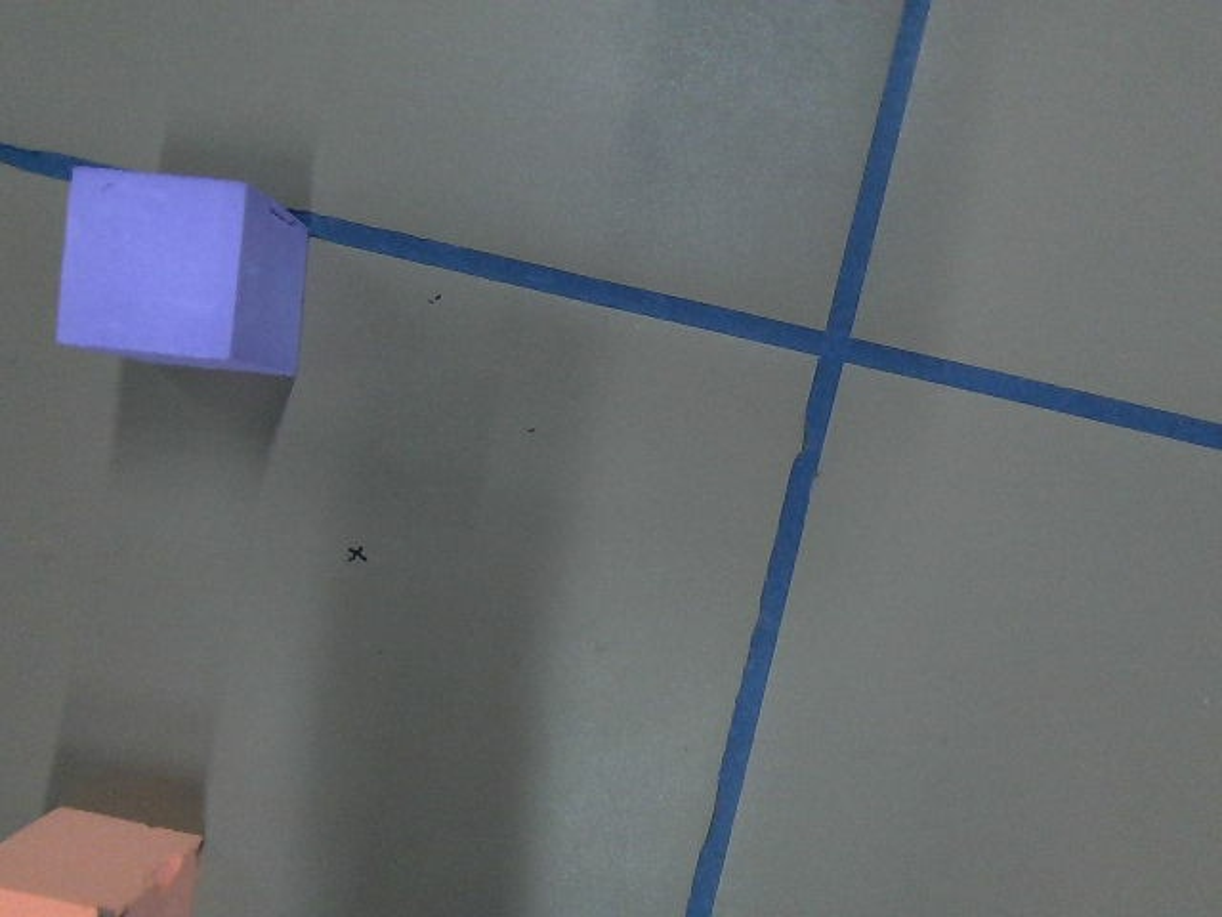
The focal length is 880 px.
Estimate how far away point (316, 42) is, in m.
0.35
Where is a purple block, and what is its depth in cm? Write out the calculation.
Pixel: (184, 268)
Edges: (175, 362), (192, 178)
Size in the image = √((192 - 175)² + (362 - 178)²) = 185 px
Real size ≈ 6.1 cm
Depth = focal length · real size / size in the image = 880 · 6.1 / 185 = 29.0 cm
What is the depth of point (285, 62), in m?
0.35
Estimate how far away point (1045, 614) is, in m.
0.35
